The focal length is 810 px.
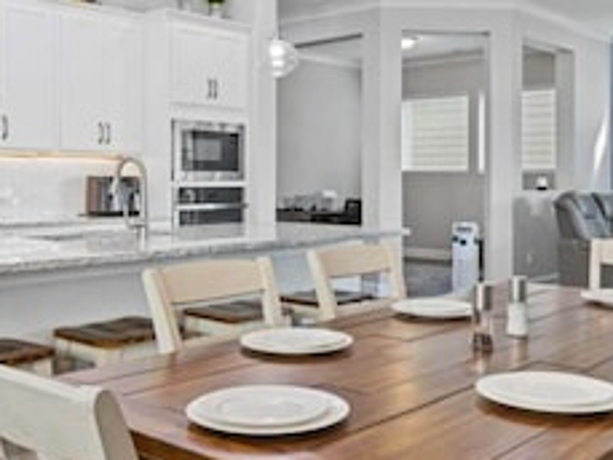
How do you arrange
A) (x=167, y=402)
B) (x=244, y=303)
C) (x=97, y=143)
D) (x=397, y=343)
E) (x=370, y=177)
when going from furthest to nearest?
(x=370, y=177) → (x=97, y=143) → (x=244, y=303) → (x=397, y=343) → (x=167, y=402)

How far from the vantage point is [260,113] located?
6.28 m

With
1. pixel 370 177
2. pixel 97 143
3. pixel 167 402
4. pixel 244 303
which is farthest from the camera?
pixel 370 177

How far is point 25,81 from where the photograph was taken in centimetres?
511

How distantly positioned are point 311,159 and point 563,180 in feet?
10.8

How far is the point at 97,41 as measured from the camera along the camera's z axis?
5492 mm

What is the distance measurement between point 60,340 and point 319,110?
791 cm

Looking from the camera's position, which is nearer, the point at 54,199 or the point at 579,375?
the point at 579,375

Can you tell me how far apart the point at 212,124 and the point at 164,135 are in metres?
0.44

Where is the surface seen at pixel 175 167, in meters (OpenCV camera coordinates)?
(-0.93, -0.46, 5.71)

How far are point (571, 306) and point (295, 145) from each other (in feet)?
27.0

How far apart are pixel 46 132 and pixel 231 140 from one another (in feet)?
4.61

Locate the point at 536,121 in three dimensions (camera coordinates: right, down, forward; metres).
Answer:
(2.80, -1.34, 9.73)

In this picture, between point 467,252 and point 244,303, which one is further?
point 467,252

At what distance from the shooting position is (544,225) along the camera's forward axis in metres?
8.21

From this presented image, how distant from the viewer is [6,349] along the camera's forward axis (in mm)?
2730

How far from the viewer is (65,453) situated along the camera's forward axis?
0.97m

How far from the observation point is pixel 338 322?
2227 millimetres

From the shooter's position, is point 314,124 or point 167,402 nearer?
point 167,402

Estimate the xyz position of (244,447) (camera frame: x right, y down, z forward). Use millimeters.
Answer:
(-93, 329, 1253)

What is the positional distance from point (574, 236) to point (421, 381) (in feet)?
19.6

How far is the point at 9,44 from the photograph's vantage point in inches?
198

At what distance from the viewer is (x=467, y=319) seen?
87.8 inches
